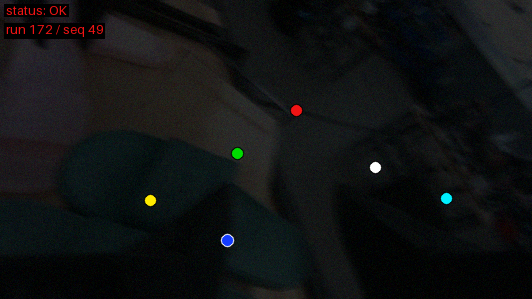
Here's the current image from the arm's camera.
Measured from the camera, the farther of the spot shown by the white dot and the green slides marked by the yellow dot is the spot shown by the white dot.
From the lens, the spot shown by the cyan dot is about 258.8 cm away.
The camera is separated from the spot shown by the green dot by 37.5 cm.
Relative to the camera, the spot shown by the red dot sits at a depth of 278.0 cm.
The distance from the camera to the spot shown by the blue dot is 9.4 cm.
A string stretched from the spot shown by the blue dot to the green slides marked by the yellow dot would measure 13.5 cm.
